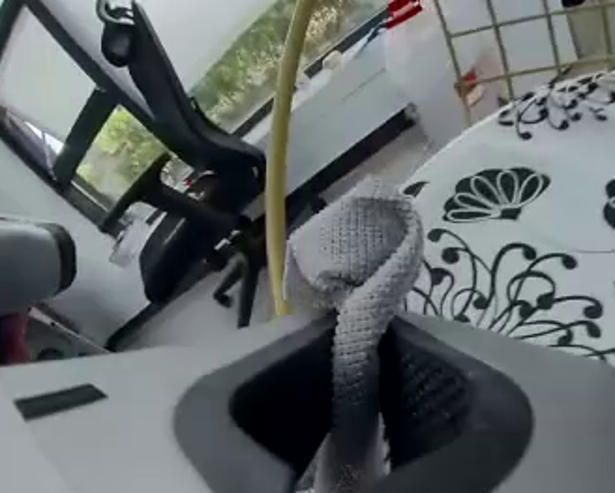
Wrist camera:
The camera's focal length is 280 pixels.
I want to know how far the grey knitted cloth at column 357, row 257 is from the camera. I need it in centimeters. Estimated at 10.0cm.
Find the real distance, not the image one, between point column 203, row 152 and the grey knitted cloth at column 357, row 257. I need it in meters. It comes to 0.855m.
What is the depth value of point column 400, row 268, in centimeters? It's roughly 9.3cm from the lens.
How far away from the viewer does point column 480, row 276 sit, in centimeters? It's 14.1cm away.
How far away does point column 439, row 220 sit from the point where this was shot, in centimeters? About 16.2cm.
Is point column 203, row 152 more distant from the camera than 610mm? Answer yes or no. yes
